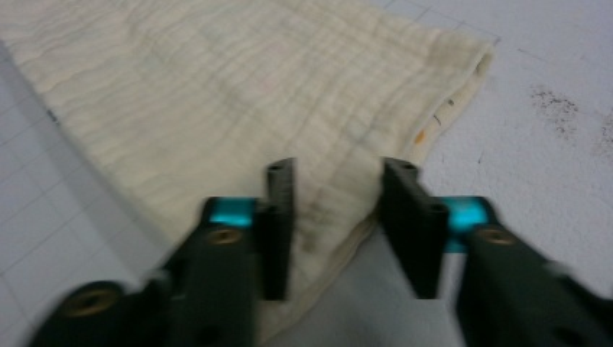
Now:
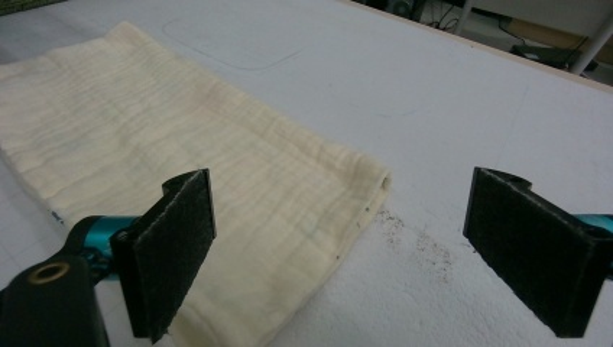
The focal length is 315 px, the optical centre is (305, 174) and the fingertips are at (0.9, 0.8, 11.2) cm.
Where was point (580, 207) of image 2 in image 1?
out of view
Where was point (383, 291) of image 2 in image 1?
[560, 194]
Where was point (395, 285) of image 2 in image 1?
[577, 187]
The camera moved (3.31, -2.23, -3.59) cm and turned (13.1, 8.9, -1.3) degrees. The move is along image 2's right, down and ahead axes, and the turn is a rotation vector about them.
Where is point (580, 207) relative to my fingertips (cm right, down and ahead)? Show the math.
Same point in image 1: out of view, so can't triangulate
Depth ~ 20.2 cm
Right of the camera ~ 17.9 cm
Down from the camera ~ 2.2 cm
Offset = (right, down, depth) - fingertips = (17.9, 2.2, 20.2) - (0.9, 0.8, 11.2) = (17.0, 1.4, 9.0) cm
Is that point where the fingertips would close? no
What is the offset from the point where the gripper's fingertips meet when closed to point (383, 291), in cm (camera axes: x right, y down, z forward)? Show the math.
Same point in image 1: (560, 194)
Lens distortion: small
Corrected for the turn = (560, 194) rotated by (-13.1, -8.9, 1.3) degrees = (494, 268)
Shift in x = 494 - 383 = 111 px
Pixels from centre = 494 - 305 = 189 px
Depth = (focal length * move right - pixels from centre * move ahead) / shift = (315 * 3.31 - 189 * (-3.59)) / 111 = (1042.65 - (-678.51)) / 111 = 1721.16 / 111 = 15.5 cm
Right of the camera = (x - centre x) * depth / focal length = (383 - 305) * 15.5 / 315 = 3.8 cm
Down from the camera = (y - centre y) * depth / focal length = (291 - 174) * 15.5 / 315 = 5.8 cm
Offset = (right, down, depth) - fingertips = (3.8, 5.8, 15.5) - (0.9, 0.8, 11.2) = (2.9, 5.0, 4.3) cm
Is that point where the fingertips would close? no
